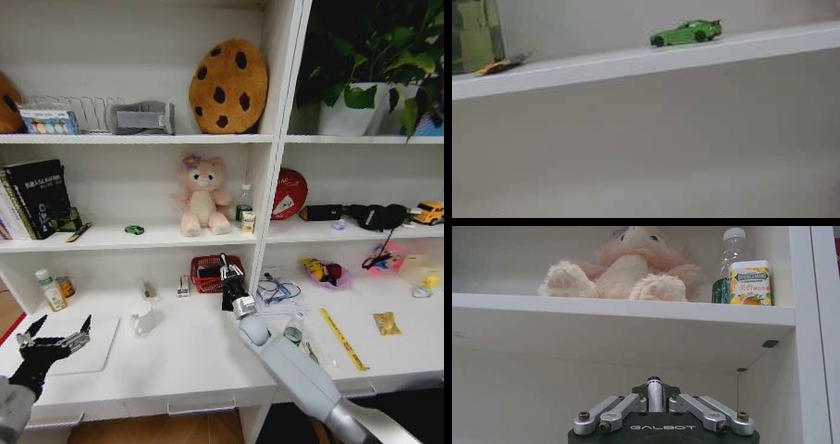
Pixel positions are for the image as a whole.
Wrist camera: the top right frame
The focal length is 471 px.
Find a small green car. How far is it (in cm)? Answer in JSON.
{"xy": [686, 33], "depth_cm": 52.5}
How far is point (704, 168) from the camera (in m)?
0.722
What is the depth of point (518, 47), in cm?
69.9
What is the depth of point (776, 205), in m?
0.729
